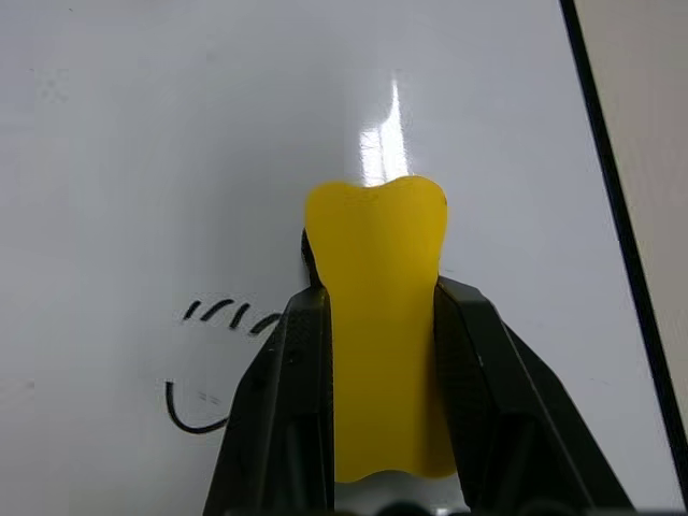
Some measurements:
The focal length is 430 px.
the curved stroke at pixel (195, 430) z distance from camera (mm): 105
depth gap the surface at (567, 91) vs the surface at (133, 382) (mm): 21
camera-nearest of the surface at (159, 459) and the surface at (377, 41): surface at (159, 459)
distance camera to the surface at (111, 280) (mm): 113
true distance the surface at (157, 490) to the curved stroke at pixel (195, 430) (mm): 16
